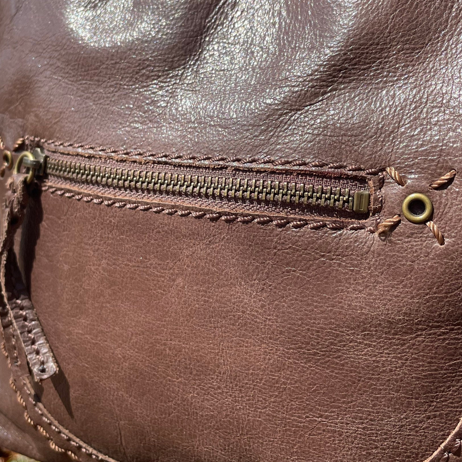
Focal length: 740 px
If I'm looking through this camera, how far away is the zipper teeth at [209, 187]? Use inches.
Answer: 11.3 in from the camera.
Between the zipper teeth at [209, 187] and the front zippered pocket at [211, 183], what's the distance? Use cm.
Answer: Roughly 0.2 cm.
